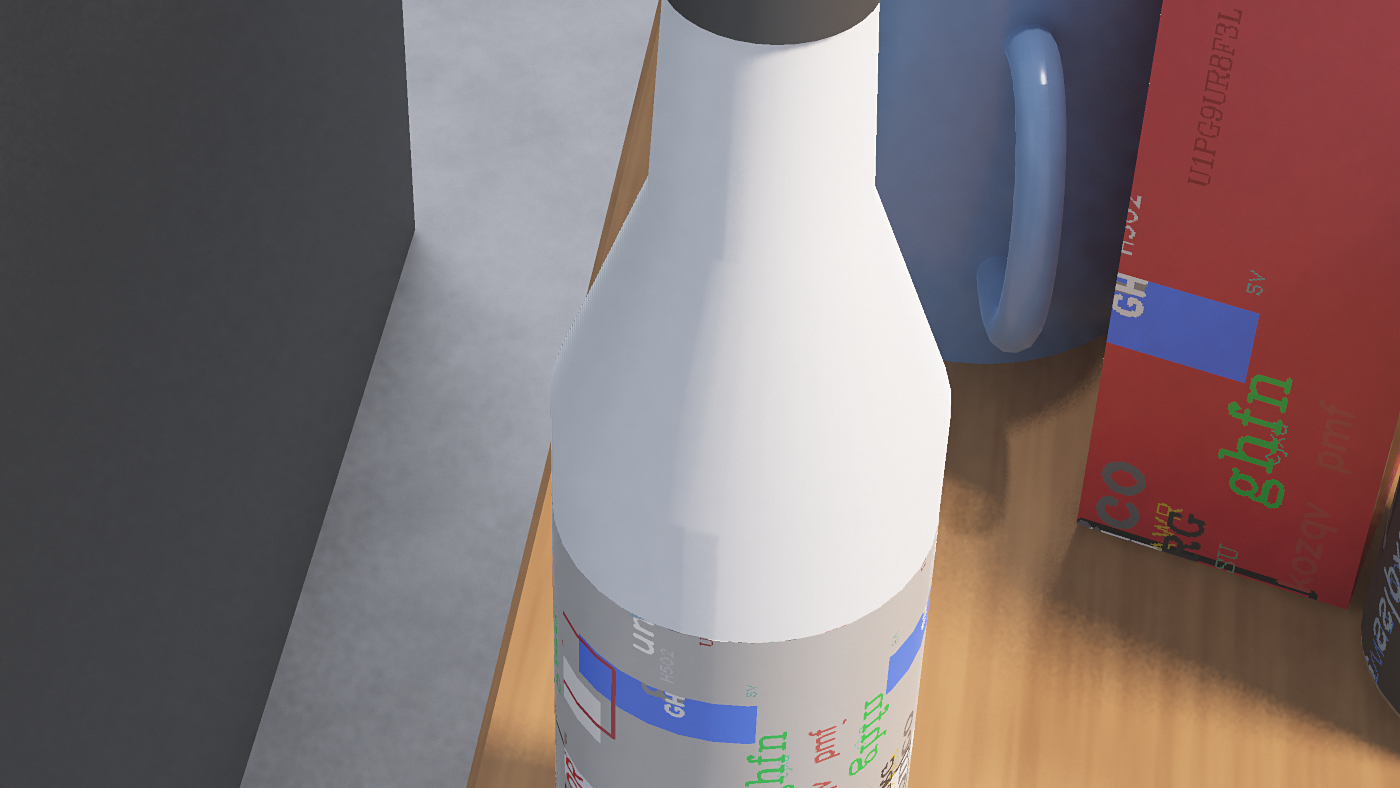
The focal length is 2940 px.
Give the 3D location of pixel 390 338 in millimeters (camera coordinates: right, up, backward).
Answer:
(-199, 36, -1888)

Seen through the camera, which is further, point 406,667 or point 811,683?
point 406,667

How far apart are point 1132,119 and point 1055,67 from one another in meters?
0.045

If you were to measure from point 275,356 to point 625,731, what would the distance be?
3.803ft

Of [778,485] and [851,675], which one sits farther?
[851,675]

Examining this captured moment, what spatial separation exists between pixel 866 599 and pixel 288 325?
120.9 cm

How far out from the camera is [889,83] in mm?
602

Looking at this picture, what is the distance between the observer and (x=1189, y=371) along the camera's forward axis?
570 mm

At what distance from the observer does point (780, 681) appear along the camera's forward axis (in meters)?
0.441

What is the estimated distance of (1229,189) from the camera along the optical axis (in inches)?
21.17

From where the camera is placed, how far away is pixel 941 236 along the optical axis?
623mm

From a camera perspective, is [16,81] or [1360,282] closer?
[1360,282]

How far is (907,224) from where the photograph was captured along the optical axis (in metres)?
0.624

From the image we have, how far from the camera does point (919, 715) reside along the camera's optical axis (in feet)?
1.884

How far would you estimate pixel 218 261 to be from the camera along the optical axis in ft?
4.748

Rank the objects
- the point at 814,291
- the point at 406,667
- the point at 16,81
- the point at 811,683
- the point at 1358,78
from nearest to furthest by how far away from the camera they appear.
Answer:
1. the point at 814,291
2. the point at 811,683
3. the point at 1358,78
4. the point at 16,81
5. the point at 406,667

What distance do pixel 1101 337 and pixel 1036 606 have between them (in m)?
0.083

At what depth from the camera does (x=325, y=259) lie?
1.694 meters

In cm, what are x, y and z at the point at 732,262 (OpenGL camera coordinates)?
(0.4, 1.8, -40.2)

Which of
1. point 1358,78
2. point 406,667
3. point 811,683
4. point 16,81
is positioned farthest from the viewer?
point 406,667

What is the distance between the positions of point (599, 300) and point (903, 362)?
0.045 meters

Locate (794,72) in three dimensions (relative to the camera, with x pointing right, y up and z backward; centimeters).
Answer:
(1.2, 4.2, -38.0)

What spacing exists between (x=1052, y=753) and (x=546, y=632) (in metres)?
0.103
